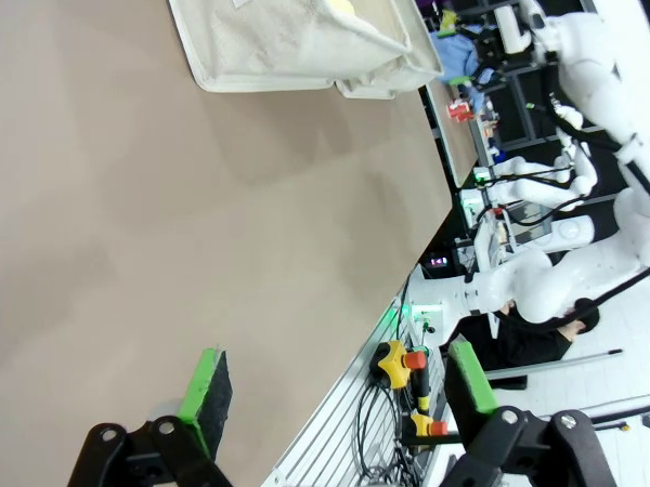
[request] The basket at <301, 45> — depth (inches)? Format: JSON
[reply] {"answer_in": 11.7}
[request] For the log: distance between the point at <259, 224> and the basket at <301, 45> (inches)? Format: JSON
[reply] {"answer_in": 6.4}
[request] Quick check: how far is the point at <619, 372> from the point at <636, 73> (inches)? Format: JSON
[reply] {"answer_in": 118.6}
[request] how much further back is the point at <619, 372> compared to the point at <579, 257>
Give it in inches. Format: JSON
[reply] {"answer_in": 71.1}
[request] distance camera the point at <417, 169>
Give it in inches. Format: JSON
[reply] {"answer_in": 34.0}
[request] Compare the point at <26, 95> with the point at <636, 73>: which one is closer to the camera? Format: JSON
[reply] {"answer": "point at <26, 95>"}
[request] How far off is the point at <607, 12> from whoever took this picture (inches)? Format: JSON
[reply] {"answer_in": 114.6}
[request] does the point at <259, 224> exceed 30 inches in distance from the camera
Format: JSON
[reply] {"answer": false}
